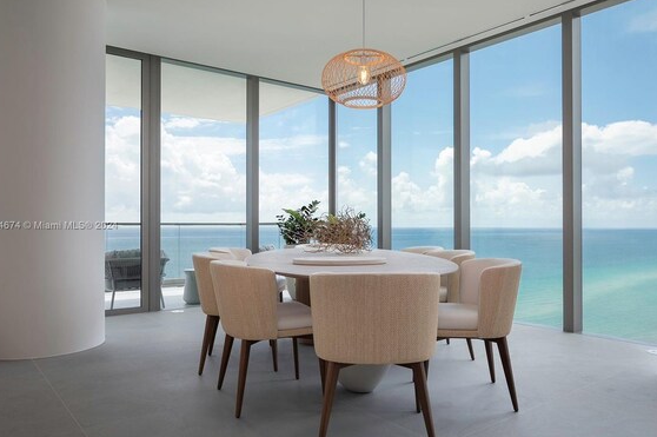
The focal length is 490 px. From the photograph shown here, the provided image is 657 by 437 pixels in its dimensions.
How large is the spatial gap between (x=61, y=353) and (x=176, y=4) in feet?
9.81

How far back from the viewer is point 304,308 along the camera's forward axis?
2.83 m

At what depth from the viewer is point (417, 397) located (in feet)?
7.84

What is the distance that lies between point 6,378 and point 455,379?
9.11 ft

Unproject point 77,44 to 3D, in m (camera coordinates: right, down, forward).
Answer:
(-1.96, -1.36, 3.94)

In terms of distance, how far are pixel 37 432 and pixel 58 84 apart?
8.63 ft

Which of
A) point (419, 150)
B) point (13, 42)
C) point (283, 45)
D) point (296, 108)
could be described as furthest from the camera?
point (419, 150)

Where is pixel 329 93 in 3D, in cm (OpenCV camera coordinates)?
(1, -97, 384)

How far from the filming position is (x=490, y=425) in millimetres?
2246

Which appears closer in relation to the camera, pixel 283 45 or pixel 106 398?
pixel 106 398

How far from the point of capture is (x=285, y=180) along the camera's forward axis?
674cm

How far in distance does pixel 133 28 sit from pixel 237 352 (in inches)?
128

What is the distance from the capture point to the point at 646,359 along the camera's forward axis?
10.9 feet

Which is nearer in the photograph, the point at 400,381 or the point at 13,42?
the point at 400,381

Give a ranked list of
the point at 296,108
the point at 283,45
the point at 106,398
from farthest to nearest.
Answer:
the point at 296,108, the point at 283,45, the point at 106,398

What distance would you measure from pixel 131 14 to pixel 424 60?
10.4 ft

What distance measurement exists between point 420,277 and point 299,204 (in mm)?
4968

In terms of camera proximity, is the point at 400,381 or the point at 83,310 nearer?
the point at 400,381

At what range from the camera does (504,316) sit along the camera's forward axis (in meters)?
2.42

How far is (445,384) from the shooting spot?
9.41ft

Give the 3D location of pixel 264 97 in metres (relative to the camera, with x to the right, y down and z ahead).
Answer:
(-0.84, -1.60, 6.58)

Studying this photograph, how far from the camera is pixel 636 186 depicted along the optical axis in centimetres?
933

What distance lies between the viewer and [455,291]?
340 cm
